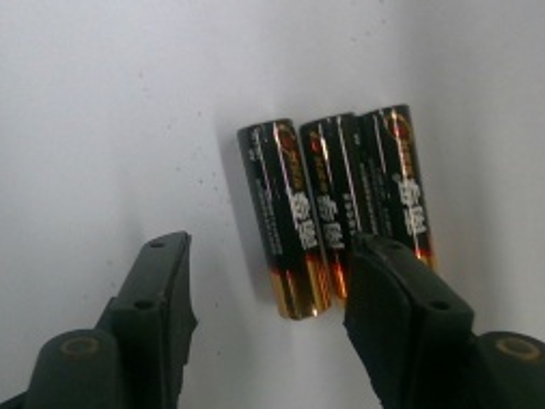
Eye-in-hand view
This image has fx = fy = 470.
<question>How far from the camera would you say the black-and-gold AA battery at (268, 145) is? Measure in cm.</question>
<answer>11.6 centimeters</answer>
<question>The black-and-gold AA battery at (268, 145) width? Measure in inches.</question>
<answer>0.5 inches</answer>
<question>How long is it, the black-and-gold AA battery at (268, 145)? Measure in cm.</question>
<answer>5.0 centimeters</answer>
